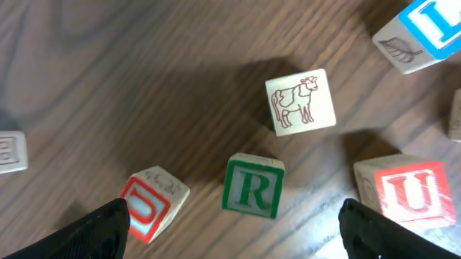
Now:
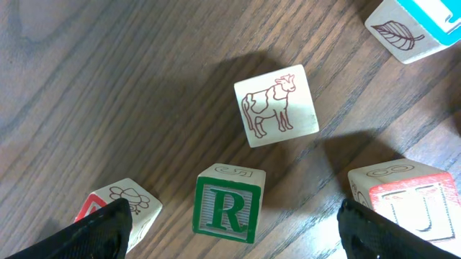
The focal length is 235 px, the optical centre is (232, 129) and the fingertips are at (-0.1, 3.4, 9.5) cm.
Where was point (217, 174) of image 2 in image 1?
[245, 158]
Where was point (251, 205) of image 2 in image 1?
[275, 186]
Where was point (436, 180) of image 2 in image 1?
[429, 168]
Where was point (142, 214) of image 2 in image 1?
[176, 194]
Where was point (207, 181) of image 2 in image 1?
[237, 164]
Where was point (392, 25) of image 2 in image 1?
[395, 41]
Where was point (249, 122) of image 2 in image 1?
[277, 114]
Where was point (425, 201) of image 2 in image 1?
[420, 185]
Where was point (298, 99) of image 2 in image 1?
[319, 97]
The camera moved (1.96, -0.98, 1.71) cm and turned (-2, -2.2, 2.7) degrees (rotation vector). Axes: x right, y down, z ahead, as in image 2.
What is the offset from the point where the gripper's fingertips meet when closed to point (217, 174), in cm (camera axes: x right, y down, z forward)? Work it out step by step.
Match in image 1: (245, 158)
Lens distortion: small
With the camera's turn undone = (245, 158) rotated by (2, 2.2, -2.7) degrees = (255, 149)
Disparity in x = 255 - 217 = 38 px
Pixels from centre = 255 - 232 = 23 px
Depth = (focal length * move right - pixels from centre * move ahead) / disparity = (235 * 1.96 - 23 * 1.71) / 38 = (460.6 - 39.33) / 38 = 421.27 / 38 = 11.1 cm
Right of the camera = (x - centre x) * depth / focal length = (217 - 232) * 11.1 / 235 = -0.7 cm
Down from the camera = (y - centre y) * depth / focal length = (174 - 129) * 11.1 / 235 = 2.1 cm
Offset = (right, down, depth) - fingertips = (-0.7, 2.1, 11.1) - (-0.1, 3.4, 9.5) = (-0.6, -1.3, 1.6) cm
Would closing now pinch that exact spot? no
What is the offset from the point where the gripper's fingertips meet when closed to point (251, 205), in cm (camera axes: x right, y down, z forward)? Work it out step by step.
Match in image 1: (275, 186)
Lens distortion: small
With the camera's turn undone = (275, 186) rotated by (2, 2.2, -2.7) degrees = (286, 176)
Disparity in x = 286 - 251 = 35 px
Pixels from centre = 286 - 232 = 54 px
Depth = (focal length * move right - pixels from centre * move ahead) / disparity = (235 * 1.96 - 54 * 1.71) / 35 = (460.6 - 92.34) / 35 = 368.26 / 35 = 10.5 cm
Right of the camera = (x - centre x) * depth / focal length = (251 - 232) * 10.5 / 235 = 0.8 cm
Down from the camera = (y - centre y) * depth / focal length = (205 - 129) * 10.5 / 235 = 3.4 cm
Offset = (right, down, depth) - fingertips = (0.8, 3.4, 10.5) - (-0.1, 3.4, 9.5) = (0.9, 0.0, 1.0) cm
Would closing now pinch that exact spot? maybe
